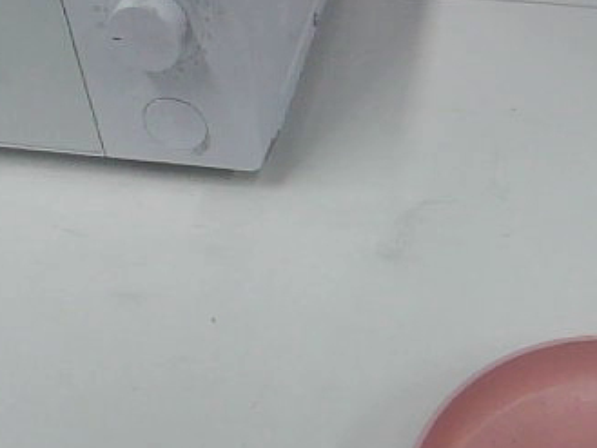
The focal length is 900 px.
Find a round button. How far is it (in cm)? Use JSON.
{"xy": [176, 124], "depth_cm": 50.7}
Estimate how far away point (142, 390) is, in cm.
43.9
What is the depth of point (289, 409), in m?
0.434
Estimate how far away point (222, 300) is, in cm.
48.0
